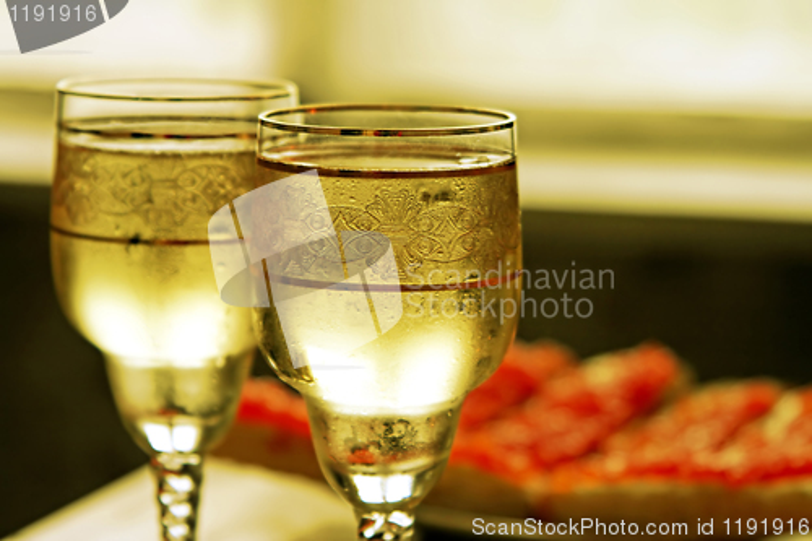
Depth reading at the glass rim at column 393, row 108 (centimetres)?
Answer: 35 cm.
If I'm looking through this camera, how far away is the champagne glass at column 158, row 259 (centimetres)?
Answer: 36 cm.
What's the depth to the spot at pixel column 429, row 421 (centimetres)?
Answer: 32 cm.
